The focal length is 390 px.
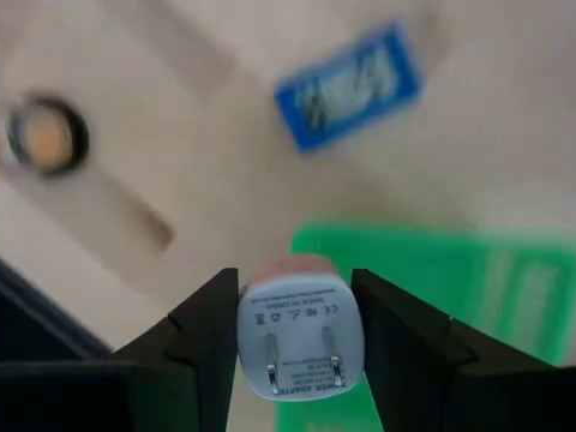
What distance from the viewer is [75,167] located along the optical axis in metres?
0.212

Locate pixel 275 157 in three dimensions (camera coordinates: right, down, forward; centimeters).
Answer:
(-0.7, -3.1, 20.9)

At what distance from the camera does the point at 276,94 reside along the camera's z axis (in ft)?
0.603

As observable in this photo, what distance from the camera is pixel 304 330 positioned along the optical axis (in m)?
0.088

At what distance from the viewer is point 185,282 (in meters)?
0.230

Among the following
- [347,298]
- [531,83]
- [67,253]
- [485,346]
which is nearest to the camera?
[485,346]

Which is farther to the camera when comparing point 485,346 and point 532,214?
point 532,214

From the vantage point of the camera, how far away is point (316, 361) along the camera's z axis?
0.089 m

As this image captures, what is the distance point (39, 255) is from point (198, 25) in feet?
0.541

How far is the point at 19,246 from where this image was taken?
0.227 meters

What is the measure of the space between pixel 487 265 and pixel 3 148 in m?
0.280

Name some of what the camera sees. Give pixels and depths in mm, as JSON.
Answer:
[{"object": "flat green rectangular tray", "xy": [447, 300], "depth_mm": 228}]

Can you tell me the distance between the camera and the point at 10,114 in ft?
0.671

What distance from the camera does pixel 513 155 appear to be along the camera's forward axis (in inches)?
8.11

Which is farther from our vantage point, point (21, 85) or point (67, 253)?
point (67, 253)

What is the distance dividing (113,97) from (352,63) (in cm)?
12.4

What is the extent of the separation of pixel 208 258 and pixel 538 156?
0.181m

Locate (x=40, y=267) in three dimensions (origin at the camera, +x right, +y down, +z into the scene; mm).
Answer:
(-154, 32, 230)
